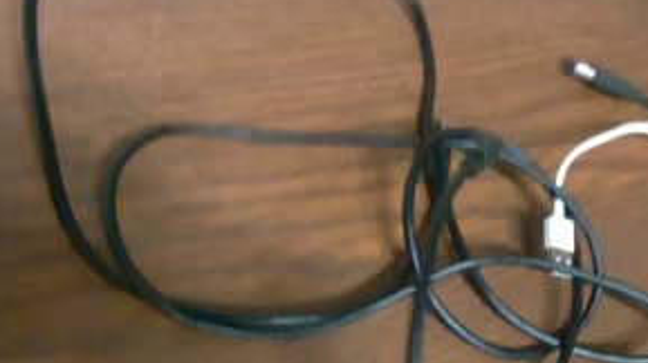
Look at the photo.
Find the distance between the surface at column 626, row 238 and the camera.
I'd say 0.344 m.
Work out how far the surface at column 66, row 16 is from the camera's viewpoint.
Approximately 0.318 m.
Depth check: which is nearer the camera, the surface at column 346, row 312 or the surface at column 514, row 234?
The surface at column 346, row 312 is closer to the camera.
In this picture, how far from the camera is the surface at column 422, row 254?
The surface at column 422, row 254 sits about 0.306 m away.
